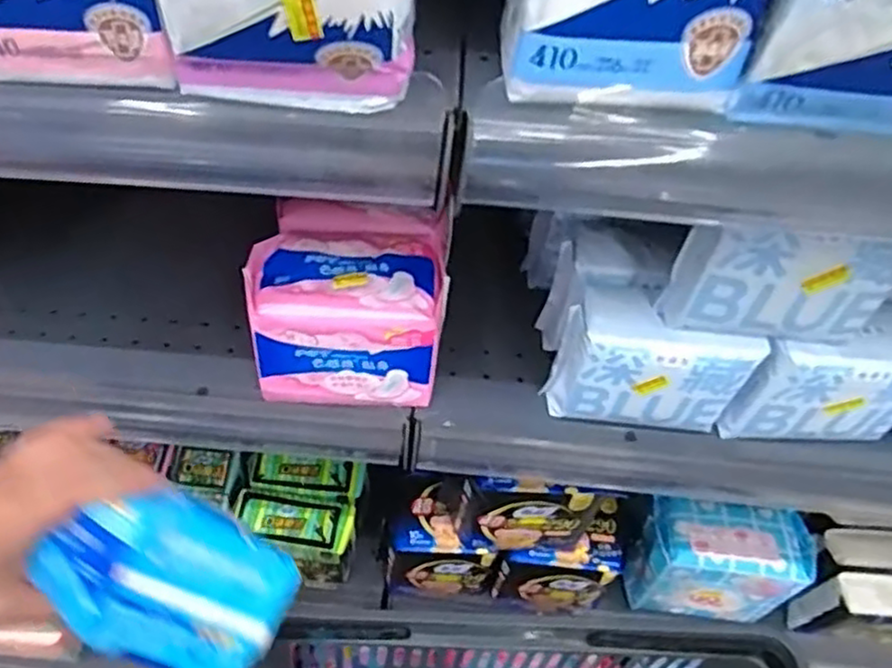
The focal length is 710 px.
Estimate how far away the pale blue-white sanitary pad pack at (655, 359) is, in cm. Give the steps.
Opposite edges: (568, 310), (755, 371)
Real span ≈ 13.2 cm
Span in the image = √((755 - 568)² + (371 - 310)²) = 197 px
Distance = focal length · real span / span in the image = 710 · 13.2 / 197 = 47.6 cm
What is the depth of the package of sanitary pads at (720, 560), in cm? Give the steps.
Opposite edges: (634, 552), (818, 571)
Real span ≈ 18.7 cm
Span in the image = √((818 - 634)² + (571 - 552)²) = 185 px
Distance = focal length · real span / span in the image = 710 · 18.7 / 185 = 71.8 cm
